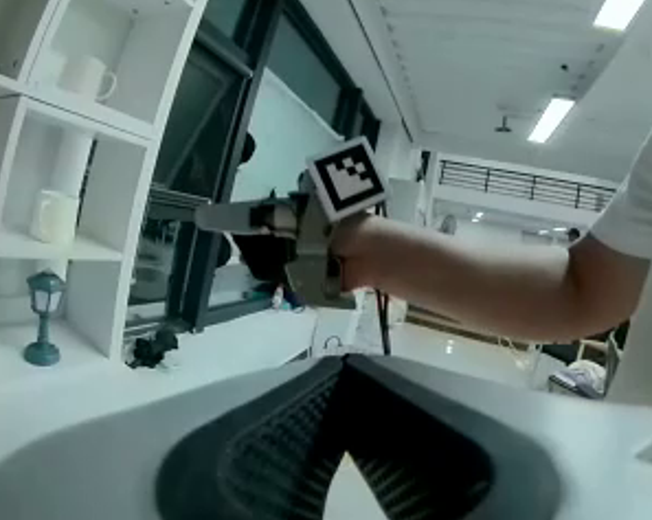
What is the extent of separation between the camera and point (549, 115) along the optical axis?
2.455 m

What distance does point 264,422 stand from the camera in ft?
0.250

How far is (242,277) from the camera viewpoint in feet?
8.067

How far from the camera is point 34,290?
20.51 inches

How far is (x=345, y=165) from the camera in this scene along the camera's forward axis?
30.0 cm

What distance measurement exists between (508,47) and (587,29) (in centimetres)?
66.5

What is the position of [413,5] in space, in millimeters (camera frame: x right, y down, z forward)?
(668, -1884, 1980)

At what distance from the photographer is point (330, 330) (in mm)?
2746

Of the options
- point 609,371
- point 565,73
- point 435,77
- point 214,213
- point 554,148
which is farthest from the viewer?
point 554,148

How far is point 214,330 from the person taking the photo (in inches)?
78.45

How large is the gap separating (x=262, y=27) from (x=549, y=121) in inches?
105.73

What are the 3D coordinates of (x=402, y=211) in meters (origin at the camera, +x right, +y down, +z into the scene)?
(0.940, -0.577, 3.949)

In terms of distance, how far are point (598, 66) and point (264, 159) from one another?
2731 mm

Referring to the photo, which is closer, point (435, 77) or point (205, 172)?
point (205, 172)

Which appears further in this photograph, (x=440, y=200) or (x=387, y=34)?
(x=440, y=200)

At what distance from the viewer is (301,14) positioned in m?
1.948

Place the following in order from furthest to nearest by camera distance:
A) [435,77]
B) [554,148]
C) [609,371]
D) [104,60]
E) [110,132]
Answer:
[554,148] → [435,77] → [609,371] → [104,60] → [110,132]

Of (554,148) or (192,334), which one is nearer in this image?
(192,334)

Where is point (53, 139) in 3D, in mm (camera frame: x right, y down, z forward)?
(-690, -278, 659)

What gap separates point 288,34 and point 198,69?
93.5cm

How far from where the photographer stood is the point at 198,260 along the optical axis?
1808 millimetres

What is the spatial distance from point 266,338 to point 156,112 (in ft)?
5.732

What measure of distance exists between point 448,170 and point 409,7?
287.3cm
